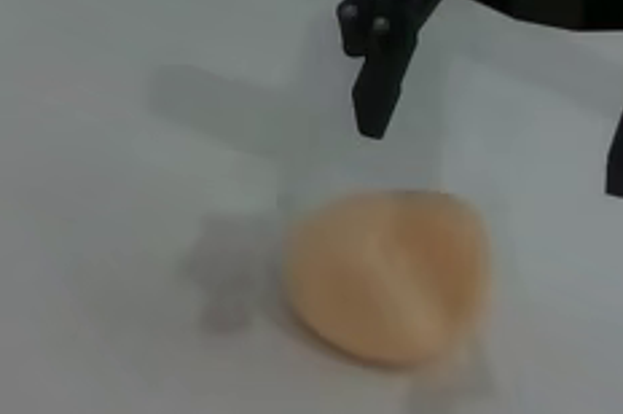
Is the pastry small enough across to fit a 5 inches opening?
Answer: Yes.
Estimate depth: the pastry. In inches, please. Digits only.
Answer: 19.4
